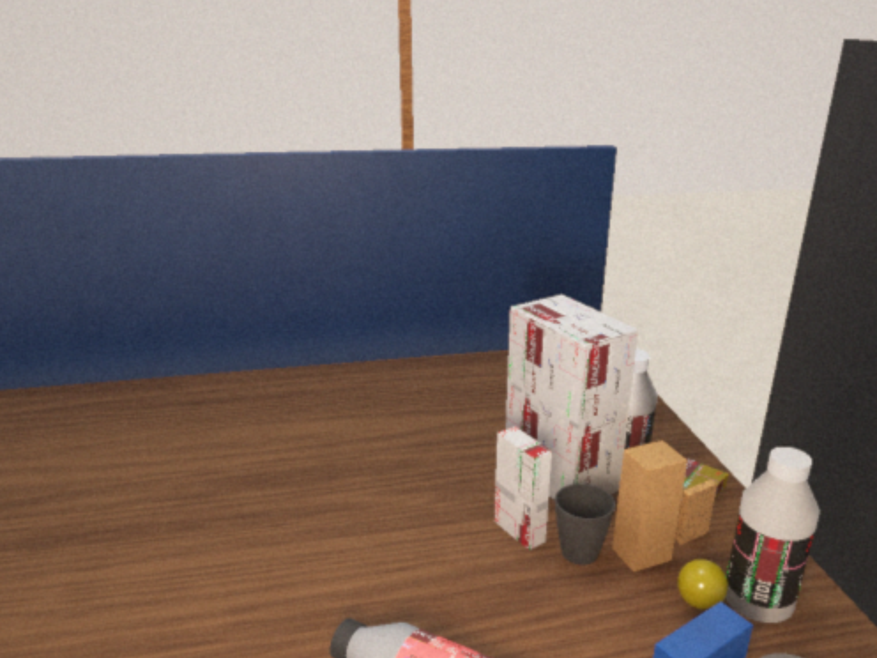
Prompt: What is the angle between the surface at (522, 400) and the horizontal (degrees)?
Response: 90 degrees.

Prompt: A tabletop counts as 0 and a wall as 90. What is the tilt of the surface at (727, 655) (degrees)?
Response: 89 degrees.

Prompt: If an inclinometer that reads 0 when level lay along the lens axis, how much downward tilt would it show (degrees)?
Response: 23 degrees.

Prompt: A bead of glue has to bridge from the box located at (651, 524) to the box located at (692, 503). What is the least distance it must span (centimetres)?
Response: 2.1 centimetres.

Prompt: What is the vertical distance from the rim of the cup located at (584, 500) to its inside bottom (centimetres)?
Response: 5.6 centimetres.

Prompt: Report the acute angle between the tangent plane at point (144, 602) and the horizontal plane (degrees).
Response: 0 degrees.

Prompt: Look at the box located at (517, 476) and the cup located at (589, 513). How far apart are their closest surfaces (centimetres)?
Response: 0.7 centimetres.

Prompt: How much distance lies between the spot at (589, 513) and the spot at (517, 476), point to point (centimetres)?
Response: 7.9 centimetres.

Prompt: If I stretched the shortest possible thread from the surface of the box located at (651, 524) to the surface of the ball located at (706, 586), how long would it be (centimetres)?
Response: 3.2 centimetres.

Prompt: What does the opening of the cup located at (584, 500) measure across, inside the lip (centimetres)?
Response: 5.0 centimetres.

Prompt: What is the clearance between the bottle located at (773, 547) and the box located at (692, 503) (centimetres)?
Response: 5.4 centimetres.

